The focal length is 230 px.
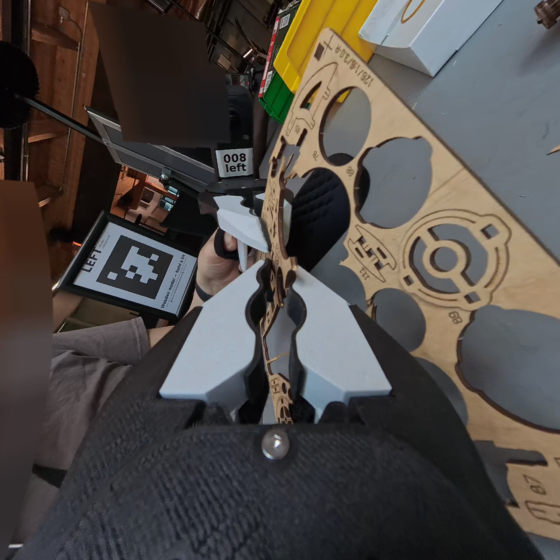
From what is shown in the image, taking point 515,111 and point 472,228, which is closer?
point 472,228

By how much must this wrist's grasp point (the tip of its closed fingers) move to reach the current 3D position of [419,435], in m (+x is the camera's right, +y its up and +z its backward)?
(0.034, -0.049, 0.098)

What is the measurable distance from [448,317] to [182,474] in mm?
75

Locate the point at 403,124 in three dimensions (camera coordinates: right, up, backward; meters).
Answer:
(0.037, 0.046, -0.069)

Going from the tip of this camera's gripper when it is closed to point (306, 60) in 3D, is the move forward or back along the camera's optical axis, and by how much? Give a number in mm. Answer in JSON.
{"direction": "forward", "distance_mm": 154}

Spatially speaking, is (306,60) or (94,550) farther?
(306,60)

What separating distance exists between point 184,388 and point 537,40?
0.243m

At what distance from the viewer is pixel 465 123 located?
150 mm

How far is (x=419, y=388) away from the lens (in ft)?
0.213

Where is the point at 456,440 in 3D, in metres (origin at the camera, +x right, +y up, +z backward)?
(0.041, -0.037, -0.054)

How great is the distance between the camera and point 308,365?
0.232 feet

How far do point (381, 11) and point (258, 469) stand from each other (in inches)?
17.75

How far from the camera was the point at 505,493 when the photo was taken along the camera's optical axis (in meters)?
0.079

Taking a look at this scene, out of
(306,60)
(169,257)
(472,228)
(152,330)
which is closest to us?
(472,228)

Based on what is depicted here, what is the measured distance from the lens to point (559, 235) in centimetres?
9.2

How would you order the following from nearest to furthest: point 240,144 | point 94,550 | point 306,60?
point 94,550 → point 240,144 → point 306,60

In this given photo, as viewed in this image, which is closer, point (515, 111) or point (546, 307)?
point (546, 307)

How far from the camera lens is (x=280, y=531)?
1.55 inches

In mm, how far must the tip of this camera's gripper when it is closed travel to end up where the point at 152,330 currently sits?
402

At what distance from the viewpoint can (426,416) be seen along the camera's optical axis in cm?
5.8

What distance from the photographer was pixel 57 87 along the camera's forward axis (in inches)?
147.00

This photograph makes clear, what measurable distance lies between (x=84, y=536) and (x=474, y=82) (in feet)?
0.866

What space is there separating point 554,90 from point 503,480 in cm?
17.2

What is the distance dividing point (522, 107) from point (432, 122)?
0.060 m

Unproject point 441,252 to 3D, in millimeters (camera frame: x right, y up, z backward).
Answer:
(88, 15, -127)

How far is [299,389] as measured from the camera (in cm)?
7.7

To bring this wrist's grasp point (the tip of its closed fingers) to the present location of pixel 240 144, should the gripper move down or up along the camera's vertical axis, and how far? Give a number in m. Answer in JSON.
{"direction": "up", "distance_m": 0.128}
